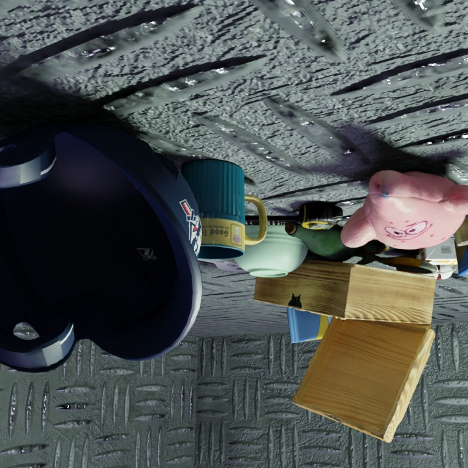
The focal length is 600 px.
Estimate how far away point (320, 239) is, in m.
0.95
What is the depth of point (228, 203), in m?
0.69
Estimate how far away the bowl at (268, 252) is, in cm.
104.7
